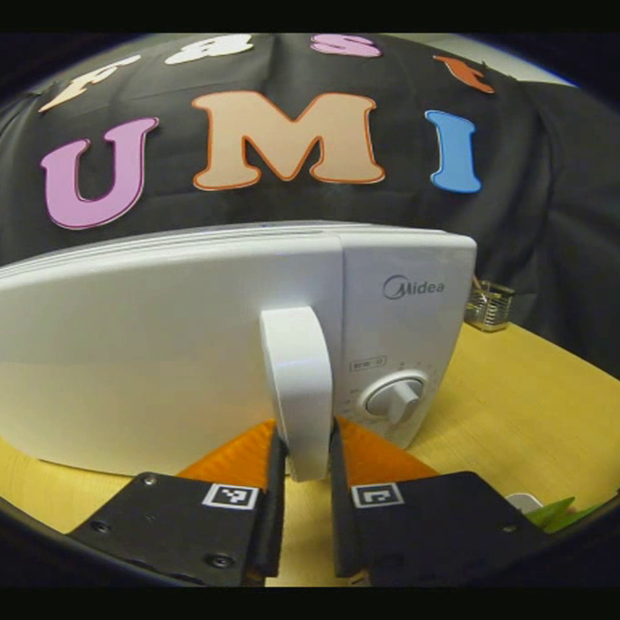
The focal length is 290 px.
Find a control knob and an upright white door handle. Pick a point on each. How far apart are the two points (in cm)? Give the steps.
Control knob: at (394, 400), depth ≈ 15.7 cm
Upright white door handle: at (297, 382), depth ≈ 10.1 cm
Offset across the image ≈ 6.2 cm
Depth offset = 15.7 - 10.1 = 5.6 cm
Total distance = √(offset across the image² + depth offset²) = √(6.2² + 5.6²) = 8.4 cm
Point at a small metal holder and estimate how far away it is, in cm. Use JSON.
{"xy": [490, 303], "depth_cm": 48.5}
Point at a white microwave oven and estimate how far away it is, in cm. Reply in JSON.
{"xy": [160, 347], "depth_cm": 11.8}
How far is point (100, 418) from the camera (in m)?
0.134
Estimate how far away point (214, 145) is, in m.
0.421
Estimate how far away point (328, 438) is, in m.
0.120
